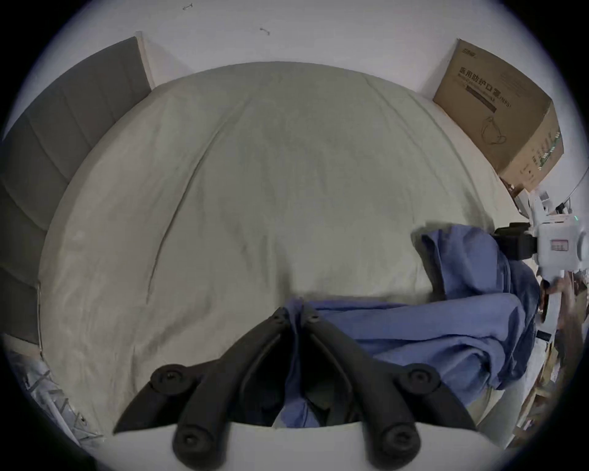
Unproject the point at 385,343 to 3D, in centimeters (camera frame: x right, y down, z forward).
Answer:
(7.7, 9.1, 11.7)

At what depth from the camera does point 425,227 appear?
0.16m

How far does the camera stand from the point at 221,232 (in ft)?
0.48

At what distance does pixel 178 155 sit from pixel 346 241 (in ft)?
0.78

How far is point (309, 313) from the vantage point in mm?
98

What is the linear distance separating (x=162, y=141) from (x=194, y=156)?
0.11 m

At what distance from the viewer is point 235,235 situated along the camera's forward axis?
0.14 metres

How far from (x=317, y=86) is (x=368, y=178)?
1.092 feet

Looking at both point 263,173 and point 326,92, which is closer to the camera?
point 263,173

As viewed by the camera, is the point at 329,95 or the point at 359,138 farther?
the point at 329,95

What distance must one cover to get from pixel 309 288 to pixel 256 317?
0.05 metres

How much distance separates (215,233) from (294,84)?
41.9cm

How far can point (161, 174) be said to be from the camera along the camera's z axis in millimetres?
172

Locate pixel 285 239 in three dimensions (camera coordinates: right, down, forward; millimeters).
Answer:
(-8, 2, 147)

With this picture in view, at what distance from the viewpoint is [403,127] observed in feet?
0.89

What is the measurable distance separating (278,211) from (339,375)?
0.443 ft

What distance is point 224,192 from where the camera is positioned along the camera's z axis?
6.45 inches

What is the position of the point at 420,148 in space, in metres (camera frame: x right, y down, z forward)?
(0.231, -0.163, 0.242)

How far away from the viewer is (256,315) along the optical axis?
0.12 m

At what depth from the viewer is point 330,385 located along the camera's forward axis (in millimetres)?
61

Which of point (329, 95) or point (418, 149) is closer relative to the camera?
point (418, 149)

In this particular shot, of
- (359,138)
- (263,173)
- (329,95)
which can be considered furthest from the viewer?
(329,95)

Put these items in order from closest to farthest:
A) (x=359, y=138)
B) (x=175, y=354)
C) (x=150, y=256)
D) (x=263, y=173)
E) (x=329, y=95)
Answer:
(x=175, y=354) → (x=150, y=256) → (x=263, y=173) → (x=359, y=138) → (x=329, y=95)
